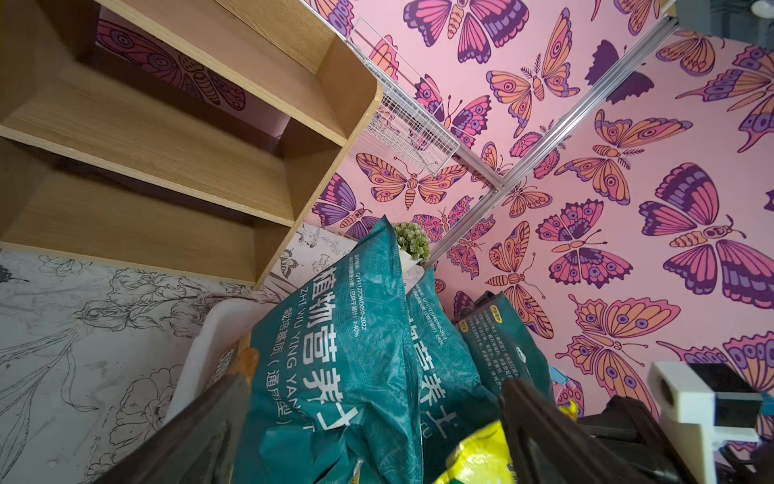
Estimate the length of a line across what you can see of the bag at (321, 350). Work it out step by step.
True size ≈ 14.4 cm
Opposite edges: (259, 350), (413, 350)
Size in the image = 413 − 259 = 154 px
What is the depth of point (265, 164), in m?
0.499
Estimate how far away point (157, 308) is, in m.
0.391
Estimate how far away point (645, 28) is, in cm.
73.7
